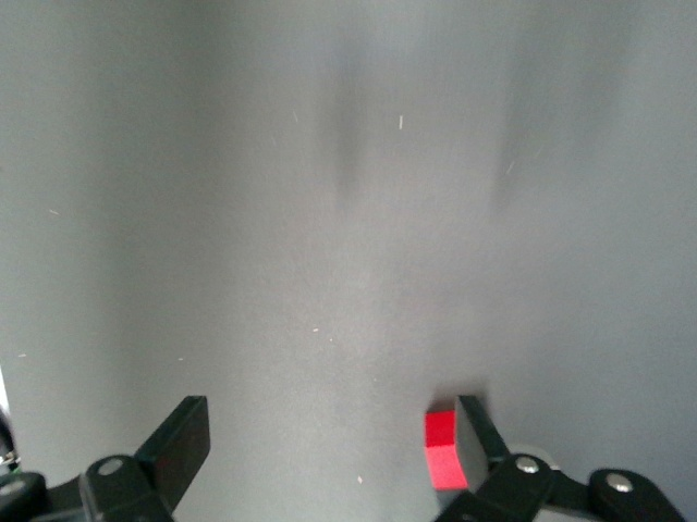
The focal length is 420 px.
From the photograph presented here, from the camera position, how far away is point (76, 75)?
264 mm

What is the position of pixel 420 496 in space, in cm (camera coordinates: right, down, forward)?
(5.3, 18.0, 32.2)

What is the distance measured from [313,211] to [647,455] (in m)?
0.29

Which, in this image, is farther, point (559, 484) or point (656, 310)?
point (656, 310)

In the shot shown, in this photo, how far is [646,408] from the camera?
0.931 feet

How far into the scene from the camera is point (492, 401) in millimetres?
294

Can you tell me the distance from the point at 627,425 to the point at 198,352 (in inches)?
12.11

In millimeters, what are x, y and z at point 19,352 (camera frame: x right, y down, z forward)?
(-259, 71, 326)

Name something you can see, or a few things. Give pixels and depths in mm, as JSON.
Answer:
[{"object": "red cube", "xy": [444, 451], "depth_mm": 281}]

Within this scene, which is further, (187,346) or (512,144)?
(187,346)

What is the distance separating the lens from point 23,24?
0.850ft

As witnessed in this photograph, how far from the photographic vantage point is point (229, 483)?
338 millimetres

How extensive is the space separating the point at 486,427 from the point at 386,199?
0.17m

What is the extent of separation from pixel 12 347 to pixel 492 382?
0.36 metres

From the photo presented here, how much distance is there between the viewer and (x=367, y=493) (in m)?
0.33

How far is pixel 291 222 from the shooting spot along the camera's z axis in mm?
275

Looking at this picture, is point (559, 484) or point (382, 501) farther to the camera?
point (382, 501)

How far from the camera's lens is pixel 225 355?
1.006 feet
